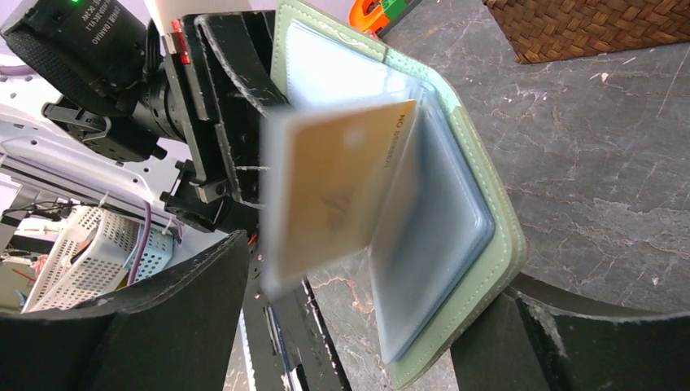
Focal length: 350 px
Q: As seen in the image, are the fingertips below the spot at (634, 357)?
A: no
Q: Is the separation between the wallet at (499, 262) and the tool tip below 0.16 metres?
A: yes
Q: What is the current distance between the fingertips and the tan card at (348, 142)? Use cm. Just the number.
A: 5.7
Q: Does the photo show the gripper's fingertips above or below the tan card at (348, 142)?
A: below
